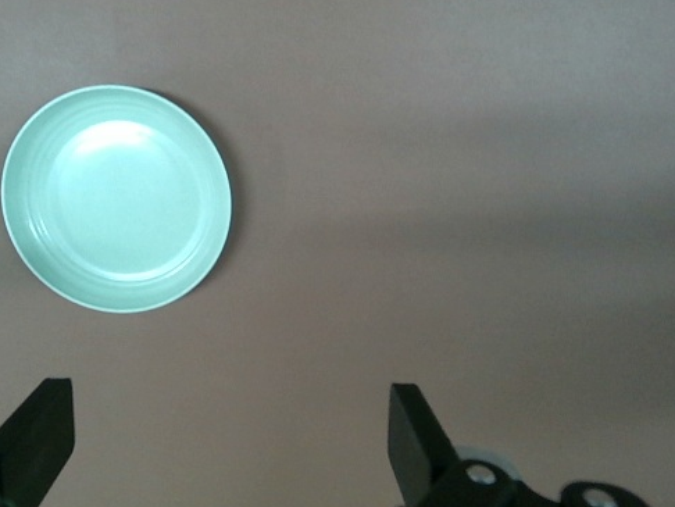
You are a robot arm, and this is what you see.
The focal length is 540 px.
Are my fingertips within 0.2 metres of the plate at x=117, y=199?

No.

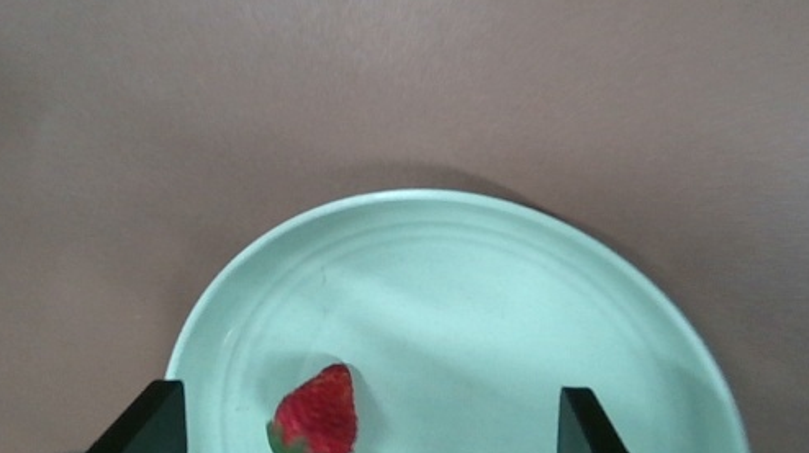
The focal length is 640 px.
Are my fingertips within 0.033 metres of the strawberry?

No.

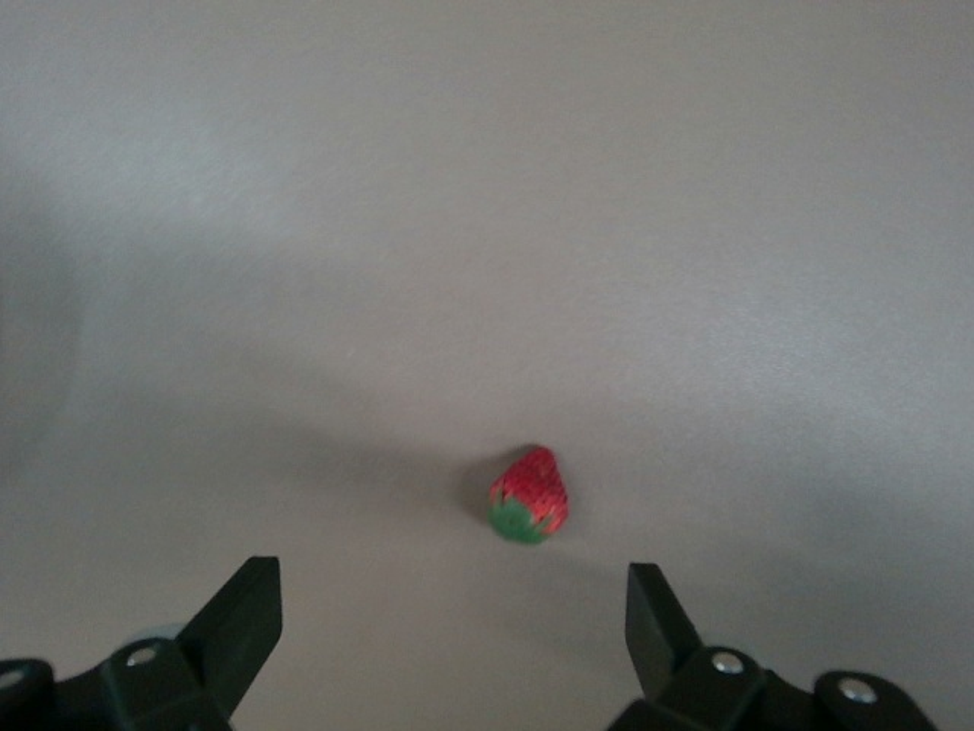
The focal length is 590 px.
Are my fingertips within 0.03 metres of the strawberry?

No.

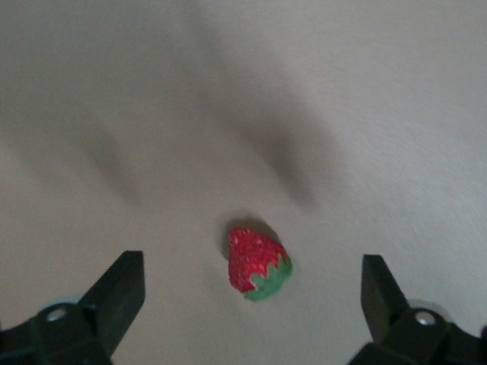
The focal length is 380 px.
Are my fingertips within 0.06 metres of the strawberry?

Yes.

